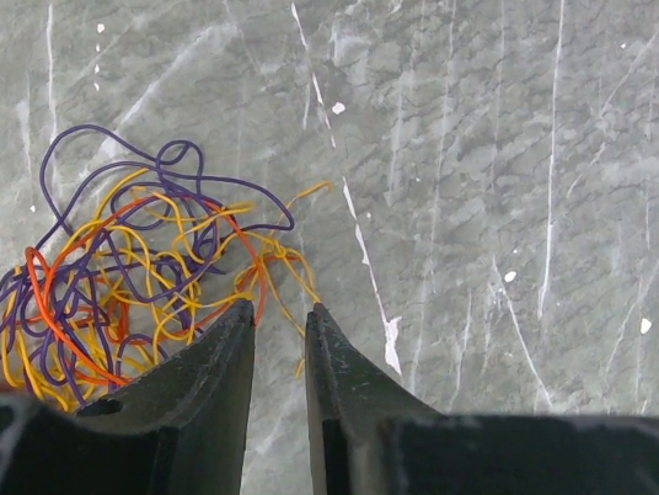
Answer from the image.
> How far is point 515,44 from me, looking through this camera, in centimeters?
32.8 centimeters
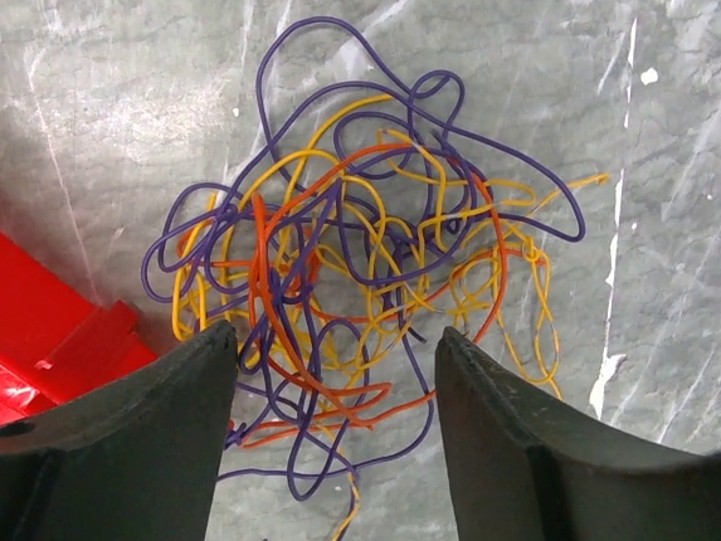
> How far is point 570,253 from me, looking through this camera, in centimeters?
23.2 centimeters
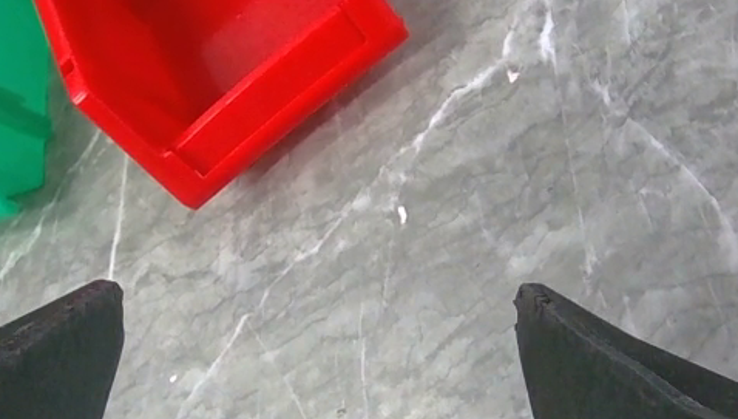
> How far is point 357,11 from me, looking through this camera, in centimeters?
25.9 centimeters
